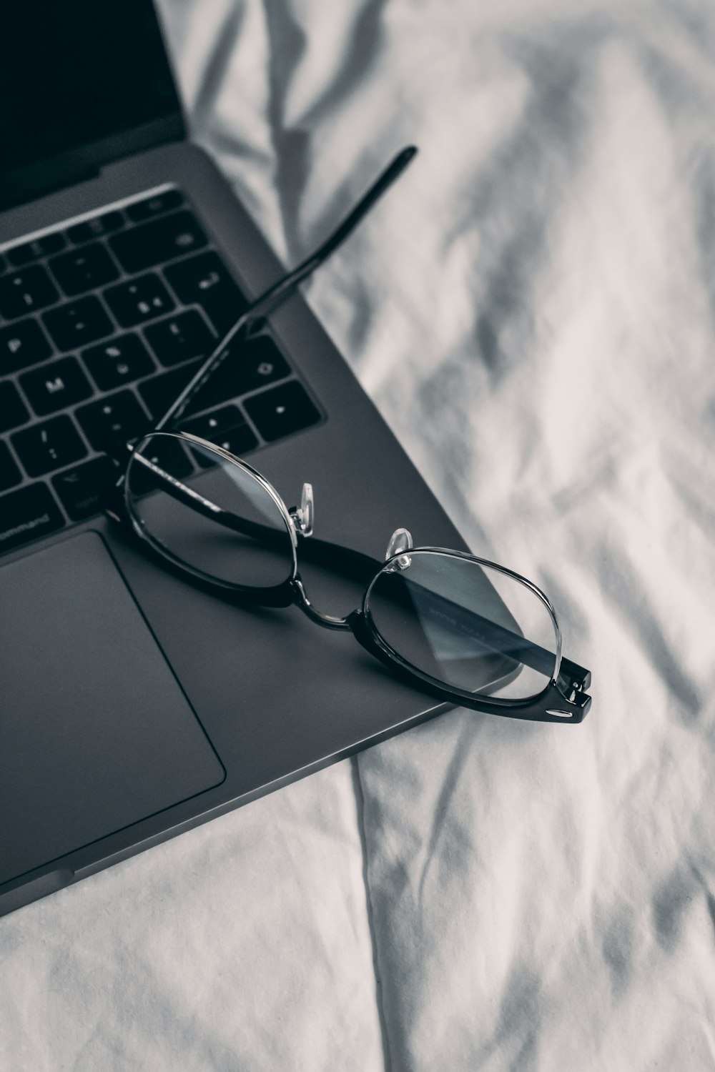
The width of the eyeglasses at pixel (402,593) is 12.9 cm.
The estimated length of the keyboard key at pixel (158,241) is 2.5 cm.
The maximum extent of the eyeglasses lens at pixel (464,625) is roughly 5.0 cm.
